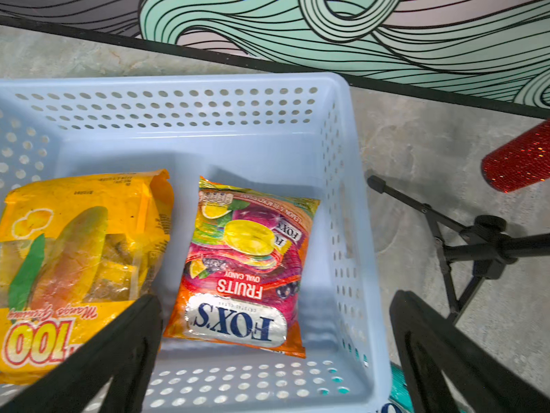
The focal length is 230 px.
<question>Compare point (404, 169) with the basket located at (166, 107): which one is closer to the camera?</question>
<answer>the basket located at (166, 107)</answer>
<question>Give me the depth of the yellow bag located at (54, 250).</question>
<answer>about 19.8 cm</answer>
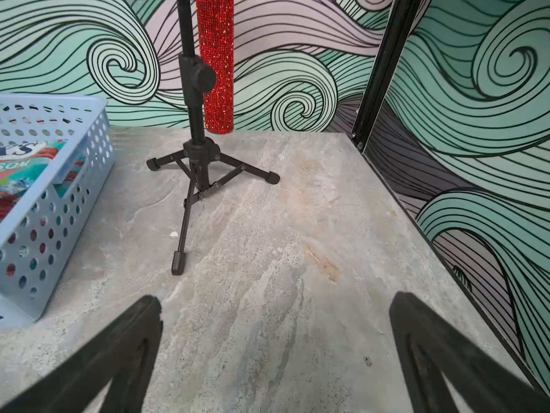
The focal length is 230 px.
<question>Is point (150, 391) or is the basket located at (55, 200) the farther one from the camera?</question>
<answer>the basket located at (55, 200)</answer>
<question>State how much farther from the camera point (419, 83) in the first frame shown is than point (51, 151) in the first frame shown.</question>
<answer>about 6.3 cm</answer>
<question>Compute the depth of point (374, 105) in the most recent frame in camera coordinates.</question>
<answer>about 51.9 cm</answer>
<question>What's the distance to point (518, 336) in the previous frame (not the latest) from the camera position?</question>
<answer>about 26.3 cm</answer>
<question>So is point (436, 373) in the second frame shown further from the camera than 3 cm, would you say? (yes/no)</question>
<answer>yes</answer>
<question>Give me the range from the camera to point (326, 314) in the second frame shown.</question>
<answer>about 23.6 cm</answer>
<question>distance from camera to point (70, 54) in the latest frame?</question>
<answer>about 37.2 cm</answer>
